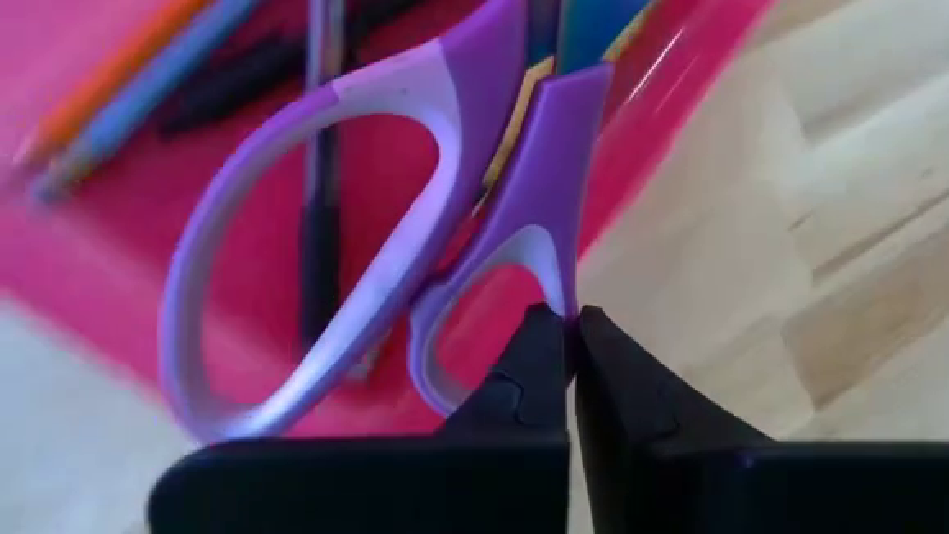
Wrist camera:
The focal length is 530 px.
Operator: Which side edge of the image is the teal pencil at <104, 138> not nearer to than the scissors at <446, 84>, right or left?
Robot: right
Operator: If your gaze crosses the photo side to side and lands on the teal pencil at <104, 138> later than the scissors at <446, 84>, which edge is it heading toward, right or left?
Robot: left
